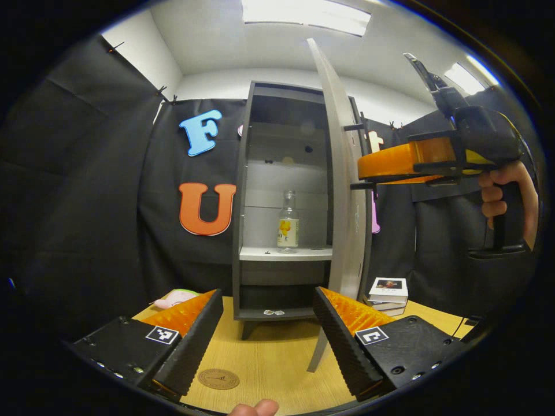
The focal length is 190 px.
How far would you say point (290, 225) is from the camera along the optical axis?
495 mm

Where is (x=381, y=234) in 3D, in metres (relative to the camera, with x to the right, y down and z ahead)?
(0.604, 0.175, 0.939)

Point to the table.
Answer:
(276, 358)

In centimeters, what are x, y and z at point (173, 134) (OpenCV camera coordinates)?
(-60.7, -49.0, 88.6)

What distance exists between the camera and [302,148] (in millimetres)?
767

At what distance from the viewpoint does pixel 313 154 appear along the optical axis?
770mm

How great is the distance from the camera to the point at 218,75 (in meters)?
1.366

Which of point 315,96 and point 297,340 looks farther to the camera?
point 315,96

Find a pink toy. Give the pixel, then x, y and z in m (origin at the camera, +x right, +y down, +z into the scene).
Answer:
(173, 299), at (-0.355, 0.358, 0.490)

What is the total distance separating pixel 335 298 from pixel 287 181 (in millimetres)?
644

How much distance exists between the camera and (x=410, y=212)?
0.956m

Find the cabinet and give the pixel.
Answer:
[284,203]

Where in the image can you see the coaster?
(218, 378)

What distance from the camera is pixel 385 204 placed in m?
0.961

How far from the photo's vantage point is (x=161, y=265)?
812 millimetres

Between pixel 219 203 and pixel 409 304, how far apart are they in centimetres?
105.5

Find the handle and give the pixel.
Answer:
(356, 185)

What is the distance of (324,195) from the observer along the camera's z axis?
751 millimetres

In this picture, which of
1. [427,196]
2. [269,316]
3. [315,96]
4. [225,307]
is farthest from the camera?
[427,196]

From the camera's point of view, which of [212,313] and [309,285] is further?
[309,285]

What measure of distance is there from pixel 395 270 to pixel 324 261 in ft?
2.011

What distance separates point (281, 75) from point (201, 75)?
85.5cm
